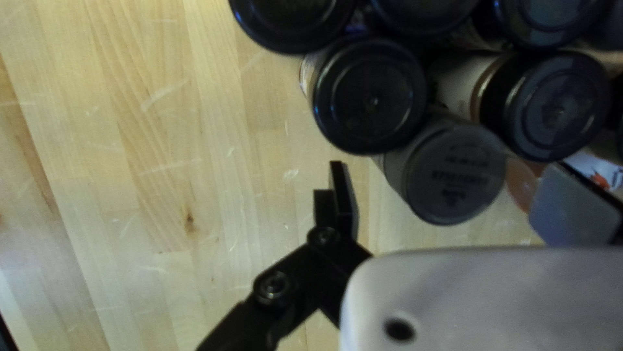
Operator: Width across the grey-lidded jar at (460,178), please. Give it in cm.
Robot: 4.1 cm
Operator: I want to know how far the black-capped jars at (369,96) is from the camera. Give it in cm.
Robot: 12.4 cm
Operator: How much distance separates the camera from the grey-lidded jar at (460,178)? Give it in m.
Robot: 0.135 m
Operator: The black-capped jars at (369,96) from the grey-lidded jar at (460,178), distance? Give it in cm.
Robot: 5.0 cm
